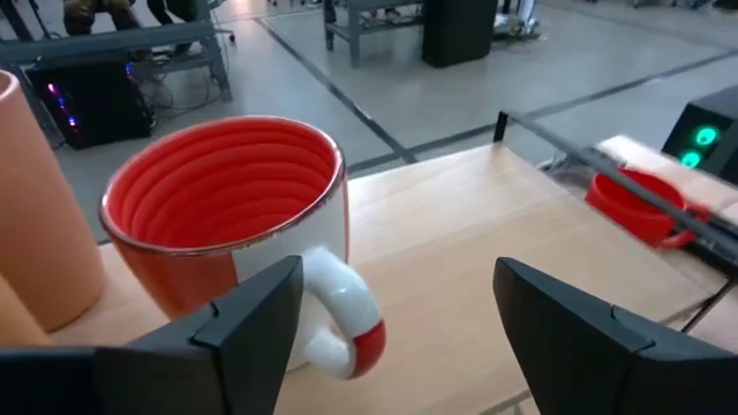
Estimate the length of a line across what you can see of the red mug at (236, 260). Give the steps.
Real size ≈ 7.6 cm
Opposite edges: (143, 284), (348, 232)
Size in pixels = √((348 − 143)² + (284 − 232)²) = 211 px
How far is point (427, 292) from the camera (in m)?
0.228
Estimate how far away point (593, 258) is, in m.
0.242
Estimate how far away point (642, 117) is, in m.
2.352
